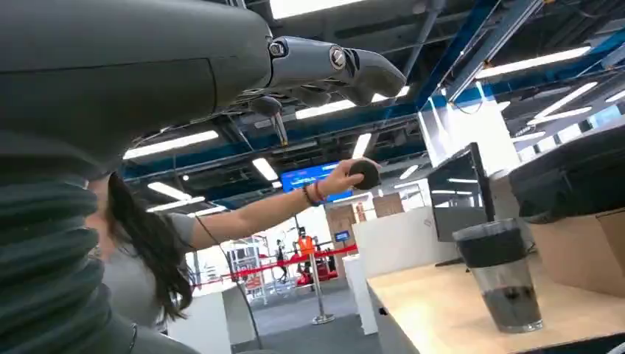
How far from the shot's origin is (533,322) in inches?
16.25

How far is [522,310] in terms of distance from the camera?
41.5 centimetres
